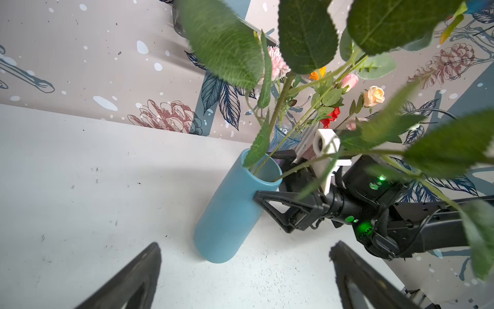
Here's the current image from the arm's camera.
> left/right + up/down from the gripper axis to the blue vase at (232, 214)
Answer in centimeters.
1.8 cm to the left, 11.3 cm down
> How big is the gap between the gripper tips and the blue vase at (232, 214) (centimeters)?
17.8 cm
